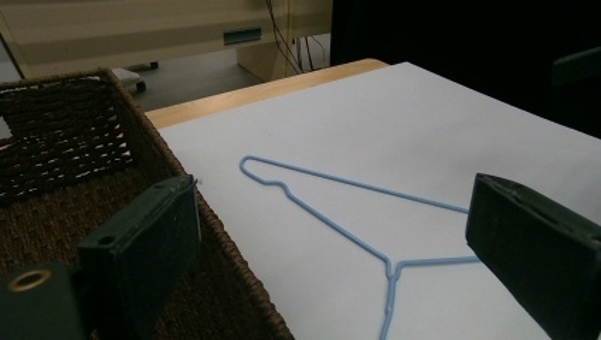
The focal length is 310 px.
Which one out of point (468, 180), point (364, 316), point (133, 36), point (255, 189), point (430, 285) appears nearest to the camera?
point (364, 316)

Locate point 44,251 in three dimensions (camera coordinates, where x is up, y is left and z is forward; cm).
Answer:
(-7.1, 22.4, 26.7)

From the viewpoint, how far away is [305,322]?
241 millimetres

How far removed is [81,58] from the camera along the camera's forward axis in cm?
119.1

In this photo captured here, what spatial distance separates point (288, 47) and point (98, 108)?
1.551 m

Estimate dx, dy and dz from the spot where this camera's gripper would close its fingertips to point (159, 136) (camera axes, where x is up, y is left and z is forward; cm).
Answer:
(3.1, 10.8, 10.0)

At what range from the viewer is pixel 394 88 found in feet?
1.957

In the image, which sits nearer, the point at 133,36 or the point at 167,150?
the point at 167,150

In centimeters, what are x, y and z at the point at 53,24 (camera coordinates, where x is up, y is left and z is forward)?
(52.0, 88.5, 109.1)

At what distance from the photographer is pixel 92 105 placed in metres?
0.310

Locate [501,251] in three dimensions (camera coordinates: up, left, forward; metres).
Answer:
(-0.021, -0.052, 0.080)

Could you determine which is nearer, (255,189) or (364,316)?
(364,316)

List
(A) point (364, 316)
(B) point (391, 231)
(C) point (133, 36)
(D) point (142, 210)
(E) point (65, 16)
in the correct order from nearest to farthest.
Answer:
(D) point (142, 210) → (A) point (364, 316) → (B) point (391, 231) → (E) point (65, 16) → (C) point (133, 36)

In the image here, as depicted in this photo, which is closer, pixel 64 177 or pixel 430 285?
pixel 430 285

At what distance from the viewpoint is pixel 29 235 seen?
0.278 meters

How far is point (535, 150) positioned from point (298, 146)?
356mm

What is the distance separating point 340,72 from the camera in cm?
67.5

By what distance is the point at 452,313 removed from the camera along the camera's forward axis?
25.4cm

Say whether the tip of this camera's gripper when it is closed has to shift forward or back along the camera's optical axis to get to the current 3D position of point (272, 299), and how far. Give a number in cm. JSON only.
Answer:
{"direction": "forward", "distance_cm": 14.0}

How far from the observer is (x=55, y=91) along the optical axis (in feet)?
0.936

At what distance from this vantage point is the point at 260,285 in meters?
0.134

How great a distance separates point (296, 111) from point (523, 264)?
44.8cm

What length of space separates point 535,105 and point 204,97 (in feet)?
4.982

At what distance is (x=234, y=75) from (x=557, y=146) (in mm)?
1827

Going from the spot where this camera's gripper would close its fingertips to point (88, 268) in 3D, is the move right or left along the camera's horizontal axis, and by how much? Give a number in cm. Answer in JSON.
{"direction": "left", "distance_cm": 5.0}

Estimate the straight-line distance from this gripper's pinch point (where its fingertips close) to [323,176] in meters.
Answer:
0.267

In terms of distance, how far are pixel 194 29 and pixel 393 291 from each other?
1472 millimetres
